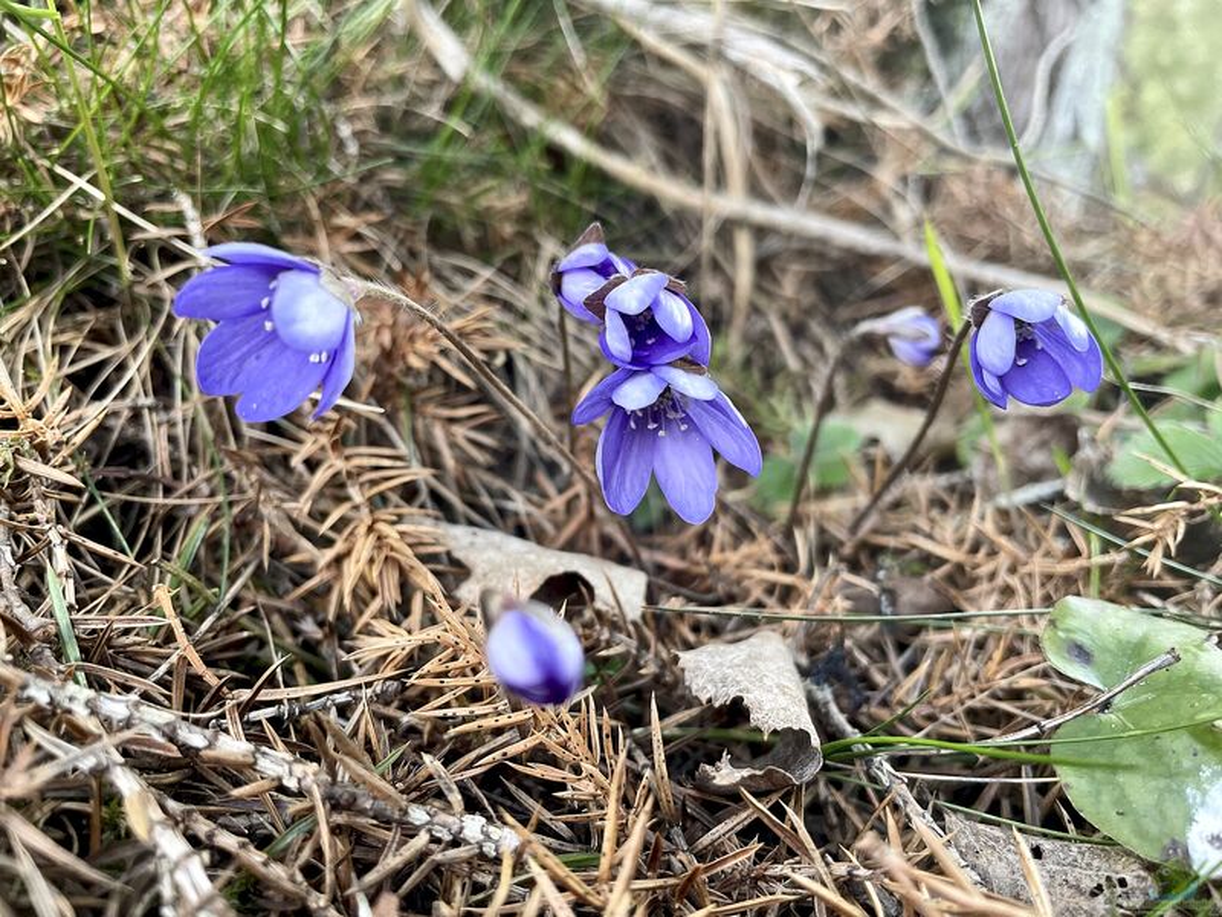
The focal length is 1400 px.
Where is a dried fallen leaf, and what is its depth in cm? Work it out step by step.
Position in the image: (538, 569)
Opposite edges: (449, 549), (643, 593)
Apparent size = √((643 - 449)² + (593 - 549)²) = 199 px
Physical size ≈ 3.1 cm
Distance from the camera = focal length × physical size / apparent size = 1400 × 3.1 / 199 = 21.8 cm
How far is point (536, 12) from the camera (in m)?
0.29
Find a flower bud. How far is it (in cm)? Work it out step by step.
Position in the image: (532, 651)
Opposite edges: (486, 593), (570, 697)
Apparent size = √((570 - 486)² + (697 - 593)²) = 134 px
Physical size ≈ 1.6 cm
Distance from the camera = focal length × physical size / apparent size = 1400 × 1.6 / 134 = 16.7 cm
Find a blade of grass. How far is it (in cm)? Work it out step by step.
Position in the image: (955, 321)
Opposite edges: (927, 220), (1007, 489)
Apparent size = √((1007 - 927)² + (489 - 220)²) = 281 px
Physical size ≈ 5.0 cm
Distance from the camera = focal length × physical size / apparent size = 1400 × 5.0 / 281 = 24.9 cm
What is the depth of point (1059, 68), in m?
0.32
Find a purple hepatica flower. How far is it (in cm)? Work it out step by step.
Position in the image: (666, 437)
Opposite edges: (576, 407), (758, 471)
Apparent size = √((758 - 576)² + (471 - 407)²) = 193 px
Physical size ≈ 2.9 cm
Distance from the camera = focal length × physical size / apparent size = 1400 × 2.9 / 193 = 21.0 cm
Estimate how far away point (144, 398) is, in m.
0.22
